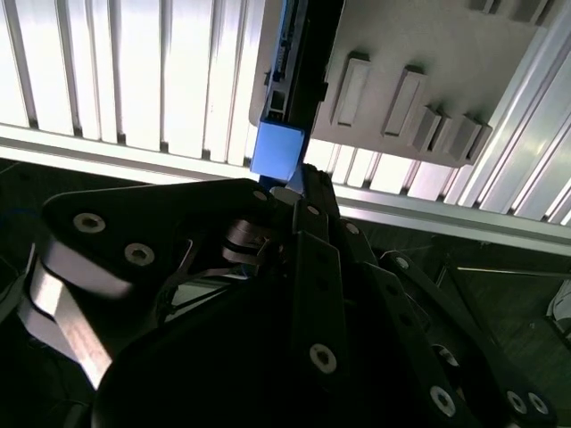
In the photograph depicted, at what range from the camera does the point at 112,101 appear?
1.016ft

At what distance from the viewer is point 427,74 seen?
286mm

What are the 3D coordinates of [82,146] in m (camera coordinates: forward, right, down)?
(0.333, -0.192, -0.062)

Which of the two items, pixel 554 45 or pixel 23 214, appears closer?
pixel 554 45

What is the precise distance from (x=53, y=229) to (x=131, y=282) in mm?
19

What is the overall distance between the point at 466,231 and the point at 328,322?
1.169ft

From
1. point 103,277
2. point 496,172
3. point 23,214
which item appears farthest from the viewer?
point 23,214

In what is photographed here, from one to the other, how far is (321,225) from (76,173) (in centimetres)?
140.7

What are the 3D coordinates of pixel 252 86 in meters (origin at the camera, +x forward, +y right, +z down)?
(0.301, -0.028, -0.107)

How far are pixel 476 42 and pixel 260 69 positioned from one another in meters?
0.172

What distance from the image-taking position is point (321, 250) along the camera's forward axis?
0.097 meters

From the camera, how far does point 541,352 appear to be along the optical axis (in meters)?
1.717

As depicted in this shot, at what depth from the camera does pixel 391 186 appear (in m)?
0.351

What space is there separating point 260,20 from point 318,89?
0.521 feet

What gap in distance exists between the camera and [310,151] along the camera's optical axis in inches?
13.09

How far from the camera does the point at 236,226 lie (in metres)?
0.108

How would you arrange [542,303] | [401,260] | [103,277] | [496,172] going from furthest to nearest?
[542,303] → [496,172] → [401,260] → [103,277]

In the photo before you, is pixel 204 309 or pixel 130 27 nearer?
pixel 204 309

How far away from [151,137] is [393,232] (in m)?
1.200

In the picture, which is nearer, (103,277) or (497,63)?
(103,277)

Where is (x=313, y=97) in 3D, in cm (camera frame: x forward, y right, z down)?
(15.4, 1.3, -5.0)

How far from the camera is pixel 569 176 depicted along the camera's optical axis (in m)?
0.341

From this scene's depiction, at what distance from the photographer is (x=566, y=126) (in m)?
0.313
